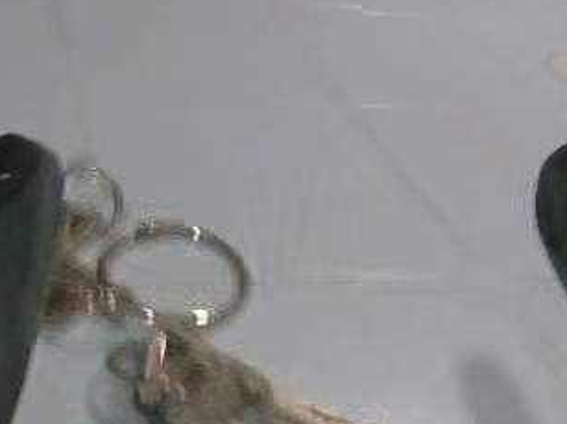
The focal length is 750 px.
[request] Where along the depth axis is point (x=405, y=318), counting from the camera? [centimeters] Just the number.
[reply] 20.9
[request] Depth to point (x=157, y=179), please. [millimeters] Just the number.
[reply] 240
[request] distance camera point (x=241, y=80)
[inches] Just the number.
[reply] 12.4
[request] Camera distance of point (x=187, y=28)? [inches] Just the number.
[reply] 13.8
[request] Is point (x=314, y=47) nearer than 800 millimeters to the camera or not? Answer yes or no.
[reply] yes
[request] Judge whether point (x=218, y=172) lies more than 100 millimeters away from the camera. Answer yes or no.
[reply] yes
